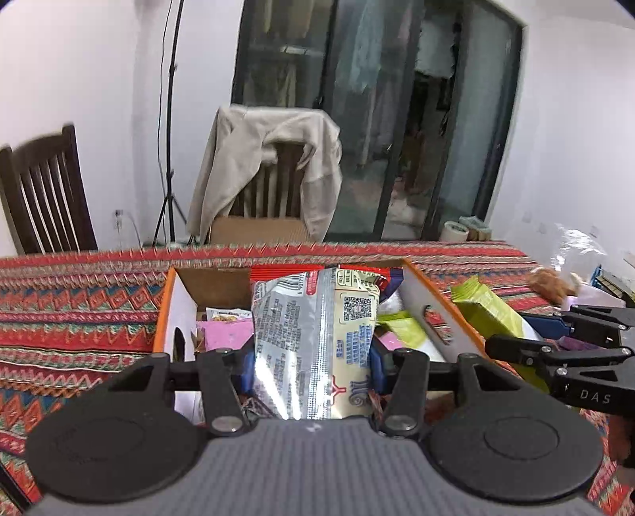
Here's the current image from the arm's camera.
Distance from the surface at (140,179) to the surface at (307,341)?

180.2 cm

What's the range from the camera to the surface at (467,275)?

54.9 cm

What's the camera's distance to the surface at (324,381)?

11.0 cm

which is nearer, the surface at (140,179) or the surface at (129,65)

the surface at (129,65)

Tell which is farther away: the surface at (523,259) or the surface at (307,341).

the surface at (523,259)

